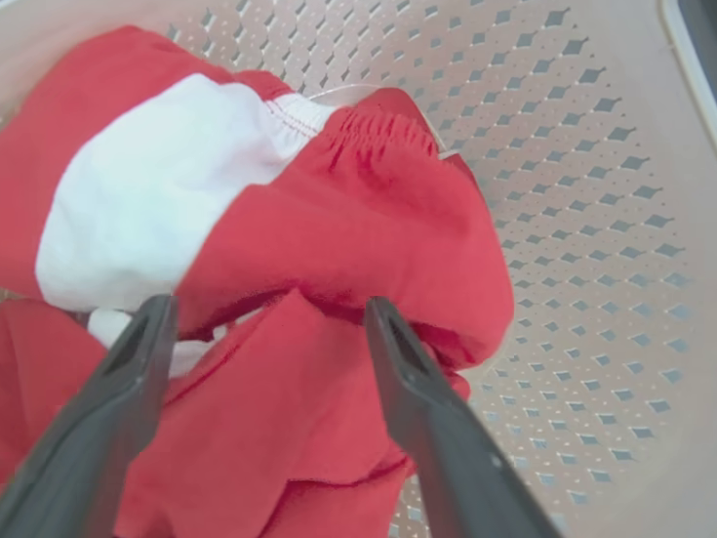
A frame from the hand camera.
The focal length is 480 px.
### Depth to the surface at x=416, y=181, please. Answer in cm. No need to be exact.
13 centimetres.

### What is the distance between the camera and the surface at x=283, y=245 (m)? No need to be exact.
0.11 metres, roughly.

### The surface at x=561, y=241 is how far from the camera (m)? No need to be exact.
About 0.25 metres.

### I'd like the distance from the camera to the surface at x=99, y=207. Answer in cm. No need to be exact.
11 centimetres.

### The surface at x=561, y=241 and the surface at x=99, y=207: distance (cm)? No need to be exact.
About 22 centimetres, straight-line.

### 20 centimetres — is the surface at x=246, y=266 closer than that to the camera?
Yes

